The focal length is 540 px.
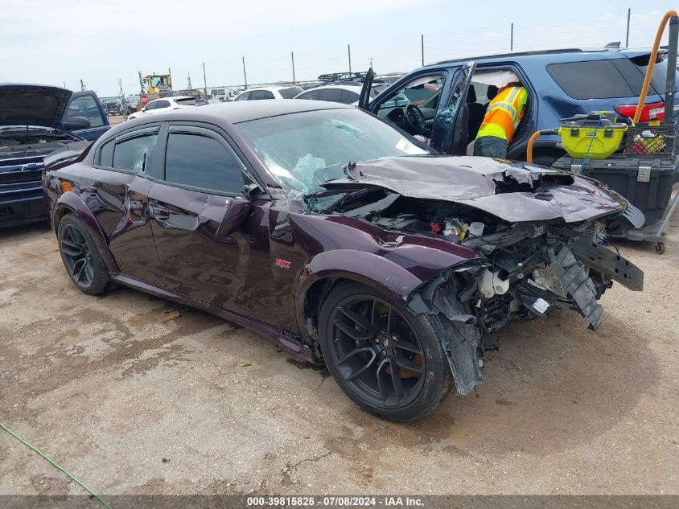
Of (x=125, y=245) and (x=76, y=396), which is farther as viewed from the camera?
(x=125, y=245)

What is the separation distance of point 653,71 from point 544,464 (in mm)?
4692

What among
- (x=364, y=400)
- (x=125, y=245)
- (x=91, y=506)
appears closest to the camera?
(x=91, y=506)

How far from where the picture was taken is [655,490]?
88.2 inches

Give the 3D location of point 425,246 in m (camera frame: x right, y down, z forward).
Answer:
(0.41, -0.04, 2.55)

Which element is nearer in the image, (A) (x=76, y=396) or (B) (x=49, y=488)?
(B) (x=49, y=488)

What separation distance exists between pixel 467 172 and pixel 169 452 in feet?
7.14

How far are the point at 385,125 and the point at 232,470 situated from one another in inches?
110

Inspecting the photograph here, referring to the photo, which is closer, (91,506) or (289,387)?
(91,506)

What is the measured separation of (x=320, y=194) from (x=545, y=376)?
169cm

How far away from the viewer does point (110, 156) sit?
453 centimetres

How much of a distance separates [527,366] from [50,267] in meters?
5.03

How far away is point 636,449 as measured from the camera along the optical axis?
250cm

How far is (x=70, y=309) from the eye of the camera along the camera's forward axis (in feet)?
15.2

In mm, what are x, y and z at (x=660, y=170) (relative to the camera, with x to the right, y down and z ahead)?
(2826, -745, 4744)

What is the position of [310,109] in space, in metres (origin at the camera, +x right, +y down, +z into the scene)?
(-0.21, -1.06, 3.93)

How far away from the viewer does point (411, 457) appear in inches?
100

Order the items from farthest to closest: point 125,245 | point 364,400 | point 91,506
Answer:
point 125,245 > point 364,400 > point 91,506

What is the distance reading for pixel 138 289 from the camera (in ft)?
14.2

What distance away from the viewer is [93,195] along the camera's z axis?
447cm

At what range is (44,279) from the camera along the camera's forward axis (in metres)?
5.46

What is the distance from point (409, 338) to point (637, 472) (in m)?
1.14

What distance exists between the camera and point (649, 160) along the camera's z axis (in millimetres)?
4865
